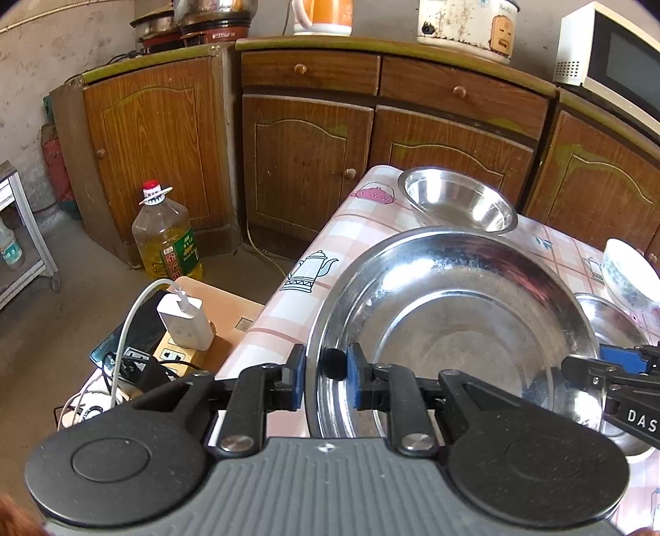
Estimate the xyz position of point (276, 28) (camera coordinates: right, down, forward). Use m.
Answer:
(-0.170, -0.832, 0.748)

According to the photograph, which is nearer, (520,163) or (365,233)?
(365,233)

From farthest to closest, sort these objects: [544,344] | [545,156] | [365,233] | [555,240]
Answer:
[545,156]
[555,240]
[365,233]
[544,344]

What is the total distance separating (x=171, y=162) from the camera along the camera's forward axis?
737 millimetres

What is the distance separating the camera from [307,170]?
0.756m

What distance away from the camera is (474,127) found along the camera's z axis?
538mm

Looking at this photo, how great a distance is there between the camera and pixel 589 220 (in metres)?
0.509

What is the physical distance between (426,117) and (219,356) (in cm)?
59.9

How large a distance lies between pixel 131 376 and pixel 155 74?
2.419 feet

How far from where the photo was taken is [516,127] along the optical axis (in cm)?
49.3

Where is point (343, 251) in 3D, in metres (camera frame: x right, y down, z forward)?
(0.016, -0.033, 0.331)

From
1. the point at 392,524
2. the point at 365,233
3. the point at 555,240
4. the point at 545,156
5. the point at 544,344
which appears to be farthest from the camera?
the point at 545,156

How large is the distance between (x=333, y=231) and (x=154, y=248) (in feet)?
1.960

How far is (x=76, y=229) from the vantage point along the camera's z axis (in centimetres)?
109.7

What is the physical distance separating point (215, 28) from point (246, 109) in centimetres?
32.7

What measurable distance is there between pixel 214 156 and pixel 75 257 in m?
0.792

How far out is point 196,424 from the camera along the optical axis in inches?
2.79

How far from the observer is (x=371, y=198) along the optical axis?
0.423 metres

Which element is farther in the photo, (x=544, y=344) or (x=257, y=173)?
(x=257, y=173)

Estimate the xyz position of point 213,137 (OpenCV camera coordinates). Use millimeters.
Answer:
(-320, -400, 744)

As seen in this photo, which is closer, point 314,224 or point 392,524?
point 392,524

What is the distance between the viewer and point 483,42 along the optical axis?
0.493 m

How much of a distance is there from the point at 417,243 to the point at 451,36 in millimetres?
686
